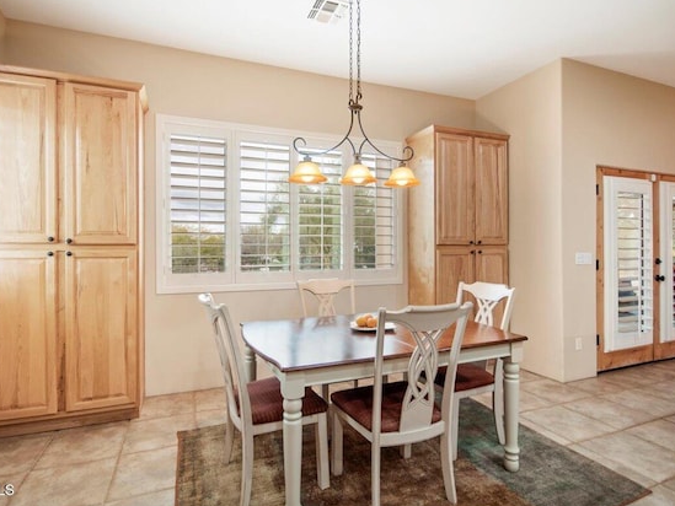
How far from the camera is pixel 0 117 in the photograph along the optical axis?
2.36 m

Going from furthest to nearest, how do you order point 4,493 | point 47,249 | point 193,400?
point 193,400
point 47,249
point 4,493

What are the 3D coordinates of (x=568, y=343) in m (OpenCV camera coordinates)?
(2.15, 0.84, 3.69)

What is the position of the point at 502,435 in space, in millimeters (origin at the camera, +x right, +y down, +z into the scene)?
(1035, 1152, 2478)

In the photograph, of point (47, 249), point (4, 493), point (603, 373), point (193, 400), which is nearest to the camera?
point (4, 493)

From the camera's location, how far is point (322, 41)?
10.5 ft

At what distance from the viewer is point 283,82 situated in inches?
144

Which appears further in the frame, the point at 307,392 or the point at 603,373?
the point at 603,373

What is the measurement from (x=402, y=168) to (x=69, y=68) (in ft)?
9.09

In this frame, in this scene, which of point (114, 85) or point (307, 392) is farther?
point (114, 85)

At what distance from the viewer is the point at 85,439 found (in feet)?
8.07

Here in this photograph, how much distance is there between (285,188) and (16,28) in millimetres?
2407

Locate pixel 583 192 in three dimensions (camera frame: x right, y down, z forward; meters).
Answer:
(2.34, -0.58, 3.78)

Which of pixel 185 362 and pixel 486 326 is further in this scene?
pixel 185 362

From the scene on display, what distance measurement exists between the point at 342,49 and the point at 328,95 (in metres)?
0.56

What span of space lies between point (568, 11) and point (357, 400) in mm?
3167

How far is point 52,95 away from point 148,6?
3.05 ft

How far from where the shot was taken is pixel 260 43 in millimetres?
3227

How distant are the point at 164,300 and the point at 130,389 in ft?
2.59

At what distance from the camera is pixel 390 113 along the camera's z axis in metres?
4.16

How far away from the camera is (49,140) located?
2.47 metres

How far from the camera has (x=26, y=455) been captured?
7.42 ft

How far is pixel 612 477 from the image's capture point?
85.2 inches
